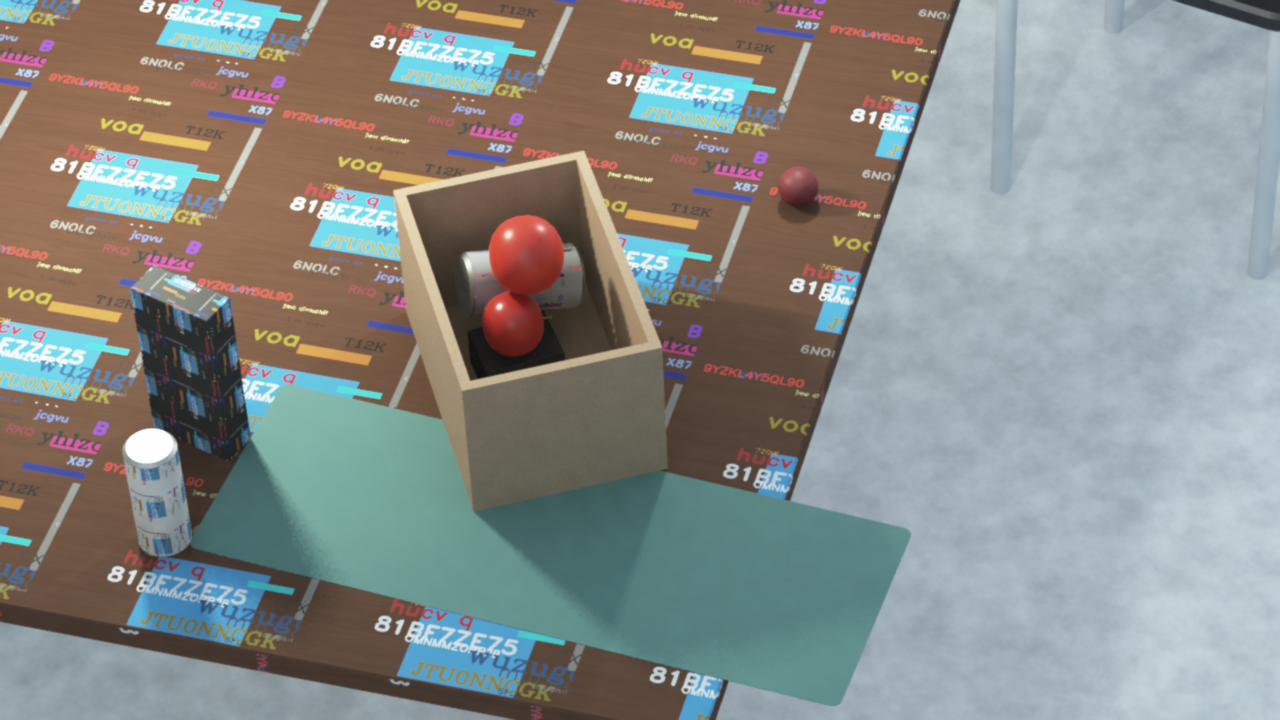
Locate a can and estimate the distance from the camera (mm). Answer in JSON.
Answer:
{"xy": [157, 492], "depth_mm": 3906}

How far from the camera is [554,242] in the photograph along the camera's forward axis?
4.029m

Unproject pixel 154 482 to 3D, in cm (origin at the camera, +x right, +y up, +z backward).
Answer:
(-46.8, -11.8, -389.6)

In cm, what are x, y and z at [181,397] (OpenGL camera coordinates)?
(-45.8, -3.7, -403.7)

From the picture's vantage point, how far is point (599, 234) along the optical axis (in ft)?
13.366

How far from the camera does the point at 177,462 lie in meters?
3.905

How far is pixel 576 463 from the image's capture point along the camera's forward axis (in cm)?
399.6

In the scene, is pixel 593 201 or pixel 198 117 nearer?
pixel 593 201

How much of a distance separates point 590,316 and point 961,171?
58.93 inches

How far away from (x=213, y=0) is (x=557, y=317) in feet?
2.192

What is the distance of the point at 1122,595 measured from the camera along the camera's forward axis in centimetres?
502.0

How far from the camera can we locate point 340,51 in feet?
14.810

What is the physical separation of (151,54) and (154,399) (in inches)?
23.51

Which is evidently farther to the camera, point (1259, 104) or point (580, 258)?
point (1259, 104)

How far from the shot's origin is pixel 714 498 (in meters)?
4.005

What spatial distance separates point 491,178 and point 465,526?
367mm

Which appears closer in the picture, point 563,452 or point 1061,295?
point 563,452

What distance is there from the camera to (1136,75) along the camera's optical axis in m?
5.717
